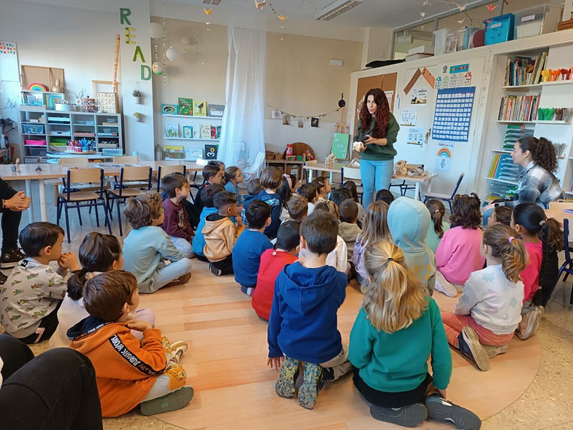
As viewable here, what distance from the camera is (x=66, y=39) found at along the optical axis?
673cm

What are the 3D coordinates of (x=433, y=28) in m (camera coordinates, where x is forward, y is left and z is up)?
(7.45, -2.84, 3.61)

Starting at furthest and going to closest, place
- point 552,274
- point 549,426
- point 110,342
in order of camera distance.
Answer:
point 552,274 → point 549,426 → point 110,342

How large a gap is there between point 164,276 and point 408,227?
1.70 meters

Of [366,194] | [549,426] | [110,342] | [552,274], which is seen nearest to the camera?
[110,342]

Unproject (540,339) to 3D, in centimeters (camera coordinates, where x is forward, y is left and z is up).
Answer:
(239, -158, -77)

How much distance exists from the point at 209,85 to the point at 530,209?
6.61m

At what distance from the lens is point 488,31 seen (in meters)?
5.34

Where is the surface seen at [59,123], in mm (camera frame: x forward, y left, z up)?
(6703, 3943, 1591)

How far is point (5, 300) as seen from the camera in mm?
1925

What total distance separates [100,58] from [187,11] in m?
1.81

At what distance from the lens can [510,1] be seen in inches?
227

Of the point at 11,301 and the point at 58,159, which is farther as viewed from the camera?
the point at 58,159

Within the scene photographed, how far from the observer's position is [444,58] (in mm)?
6066

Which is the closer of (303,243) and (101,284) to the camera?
(101,284)

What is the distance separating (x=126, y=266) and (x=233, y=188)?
5.47 feet

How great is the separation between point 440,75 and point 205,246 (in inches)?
198

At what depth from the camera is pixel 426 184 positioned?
6.46 meters

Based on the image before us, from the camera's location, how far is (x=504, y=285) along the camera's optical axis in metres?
1.98

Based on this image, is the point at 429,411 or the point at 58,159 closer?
the point at 429,411

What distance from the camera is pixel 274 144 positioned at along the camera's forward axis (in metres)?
8.37

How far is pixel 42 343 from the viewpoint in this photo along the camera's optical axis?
2.08 metres

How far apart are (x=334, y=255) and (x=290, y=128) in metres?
6.14
